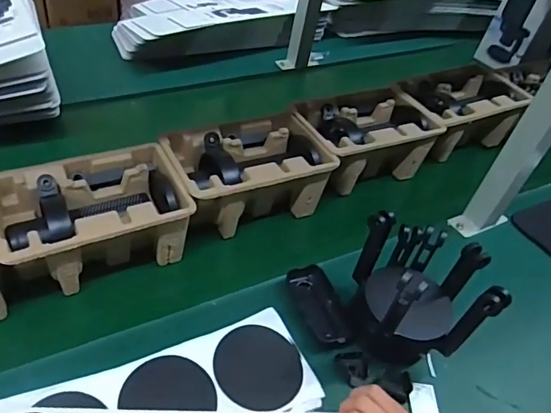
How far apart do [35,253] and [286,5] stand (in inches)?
36.47

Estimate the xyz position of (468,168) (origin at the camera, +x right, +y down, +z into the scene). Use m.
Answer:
(0.366, -0.072, 0.932)

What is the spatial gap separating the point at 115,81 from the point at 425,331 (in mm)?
747

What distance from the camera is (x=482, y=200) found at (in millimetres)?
735

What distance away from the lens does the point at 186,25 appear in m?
0.977

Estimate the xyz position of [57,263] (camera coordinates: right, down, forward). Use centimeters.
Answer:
(-24.9, 6.5, 50.9)

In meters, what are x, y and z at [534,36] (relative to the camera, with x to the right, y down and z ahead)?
(0.600, -0.398, 1.156)

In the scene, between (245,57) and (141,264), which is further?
(245,57)

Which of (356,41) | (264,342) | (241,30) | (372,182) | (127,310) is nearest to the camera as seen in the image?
(264,342)

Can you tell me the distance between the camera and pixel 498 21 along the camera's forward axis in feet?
4.028

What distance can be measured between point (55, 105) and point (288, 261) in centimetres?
48.9

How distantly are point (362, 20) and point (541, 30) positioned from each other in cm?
40.7

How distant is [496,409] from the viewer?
0.553 metres

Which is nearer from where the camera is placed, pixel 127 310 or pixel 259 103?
pixel 127 310

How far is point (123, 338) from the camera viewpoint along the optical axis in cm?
50.7

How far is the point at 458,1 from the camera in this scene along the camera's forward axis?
4.372 feet

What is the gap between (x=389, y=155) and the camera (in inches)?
31.54

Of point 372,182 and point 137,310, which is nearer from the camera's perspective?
point 137,310

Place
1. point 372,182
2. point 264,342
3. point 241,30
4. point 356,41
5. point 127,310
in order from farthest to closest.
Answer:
point 356,41
point 241,30
point 372,182
point 127,310
point 264,342

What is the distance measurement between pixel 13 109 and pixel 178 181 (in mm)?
385

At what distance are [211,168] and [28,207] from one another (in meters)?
0.240

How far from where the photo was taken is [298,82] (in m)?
1.147

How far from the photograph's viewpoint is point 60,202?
547 mm
